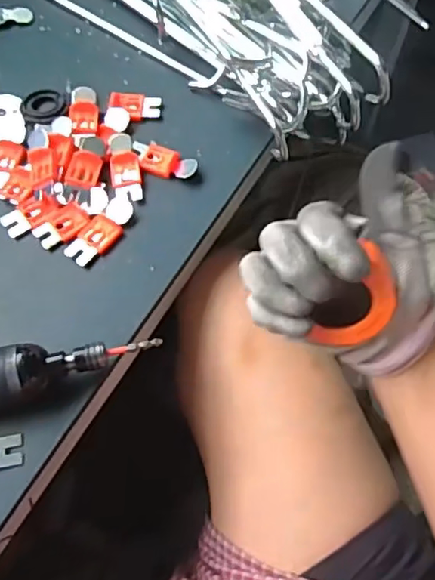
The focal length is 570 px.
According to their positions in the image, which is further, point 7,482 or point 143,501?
point 143,501

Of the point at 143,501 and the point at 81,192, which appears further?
the point at 143,501

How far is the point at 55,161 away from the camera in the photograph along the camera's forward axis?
1.527ft

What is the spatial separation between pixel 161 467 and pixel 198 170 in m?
0.60

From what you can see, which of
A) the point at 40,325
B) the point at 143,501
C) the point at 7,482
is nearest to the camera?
the point at 7,482

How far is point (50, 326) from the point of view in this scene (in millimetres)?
435

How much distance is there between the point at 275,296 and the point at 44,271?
0.22m

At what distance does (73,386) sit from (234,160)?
0.753ft

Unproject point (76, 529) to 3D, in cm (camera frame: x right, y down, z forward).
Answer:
(-21.2, 36.3, 89.6)

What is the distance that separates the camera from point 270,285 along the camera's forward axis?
30.3 centimetres

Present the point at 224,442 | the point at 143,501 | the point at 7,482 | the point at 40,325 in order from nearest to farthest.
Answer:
the point at 7,482
the point at 40,325
the point at 224,442
the point at 143,501

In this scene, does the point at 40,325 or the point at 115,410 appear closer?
the point at 40,325

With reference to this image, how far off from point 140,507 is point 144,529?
1.26 inches

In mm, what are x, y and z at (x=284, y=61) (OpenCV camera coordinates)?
(58, -196, 480)

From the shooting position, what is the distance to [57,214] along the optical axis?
18.29 inches

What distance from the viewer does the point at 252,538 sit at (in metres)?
0.47

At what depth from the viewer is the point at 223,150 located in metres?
0.50

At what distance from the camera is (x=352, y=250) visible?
0.28 m

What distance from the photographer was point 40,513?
2.924 ft

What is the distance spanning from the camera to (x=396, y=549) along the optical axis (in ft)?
1.48

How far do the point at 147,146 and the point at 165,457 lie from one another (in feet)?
1.96

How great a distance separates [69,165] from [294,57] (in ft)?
0.69

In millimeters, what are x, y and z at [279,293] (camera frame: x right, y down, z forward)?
(33, 1, 302)
